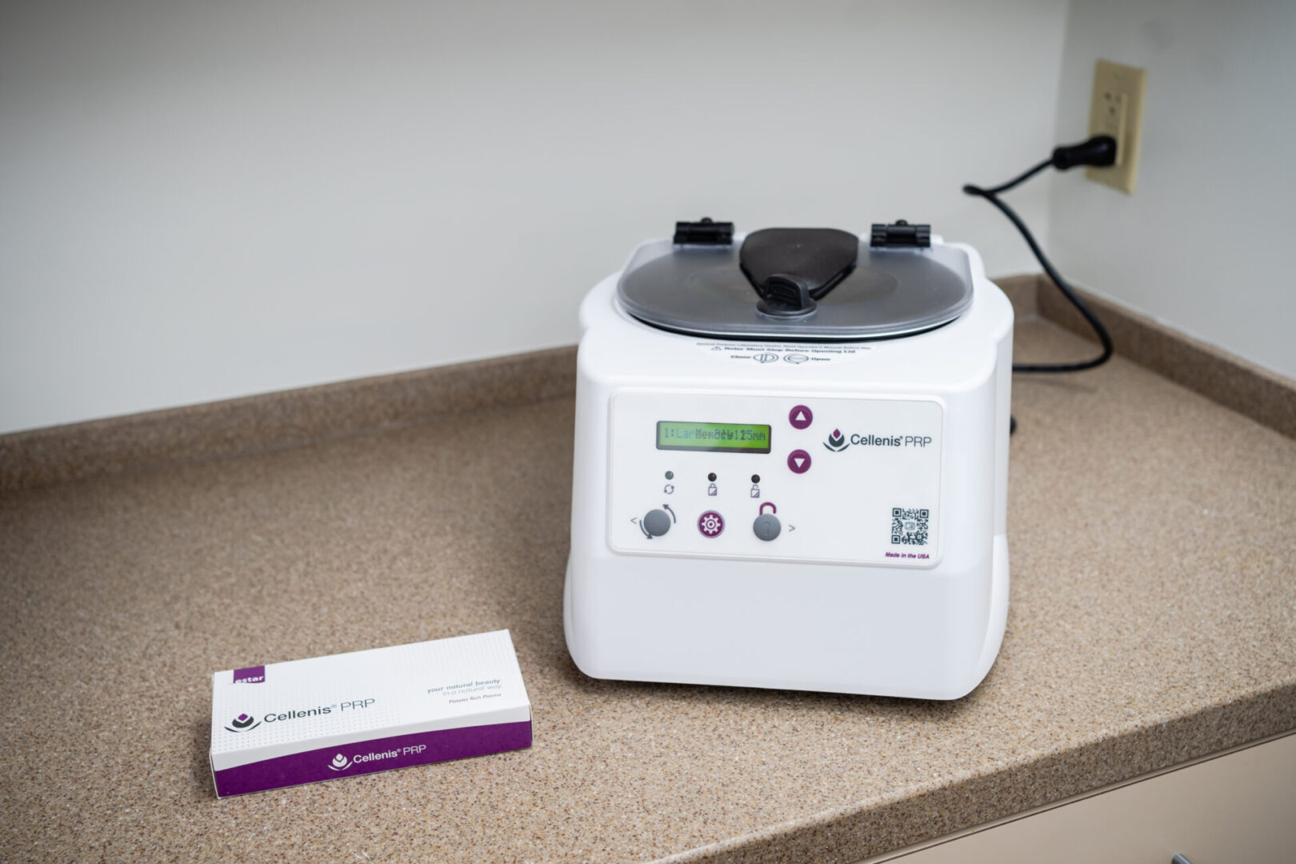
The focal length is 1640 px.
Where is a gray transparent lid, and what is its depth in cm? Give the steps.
Location: (832, 318)
Opposite edges: (617, 294), (970, 297)
Size in pixels = √((970 - 617)² + (297 - 294)²) = 353 px
Physical size ≈ 23.4 cm
Distance from the camera = focal length × physical size / size in pixels = 1640 × 23.4 / 353 = 108.7 cm
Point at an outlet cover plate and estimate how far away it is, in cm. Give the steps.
Location: (1118, 119)
Opposite edges: (1118, 64), (1118, 188)
Size in pixels = 188 - 64 = 124 px
Physical size ≈ 11.4 cm
Distance from the camera = focal length × physical size / size in pixels = 1640 × 11.4 / 124 = 150.8 cm
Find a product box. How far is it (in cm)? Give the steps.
Location: (367, 713)
Opposite edges: (211, 736), (525, 686)
Size in pixels = √((525 - 211)² + (736 - 686)²) = 318 px
Physical size ≈ 19.7 cm
Distance from the camera = focal length × physical size / size in pixels = 1640 × 19.7 / 318 = 101.6 cm
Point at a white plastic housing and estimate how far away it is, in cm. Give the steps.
Location: (821, 510)
Opposite edges: (572, 521), (1003, 494)
Size in pixels = √((1003 - 572)² + (521 - 494)²) = 432 px
Physical size ≈ 26.7 cm
Distance from the camera = focal length × physical size / size in pixels = 1640 × 26.7 / 432 = 101.4 cm
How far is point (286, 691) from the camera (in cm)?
103.1
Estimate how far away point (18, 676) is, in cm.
112.6
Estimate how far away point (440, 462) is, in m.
1.410
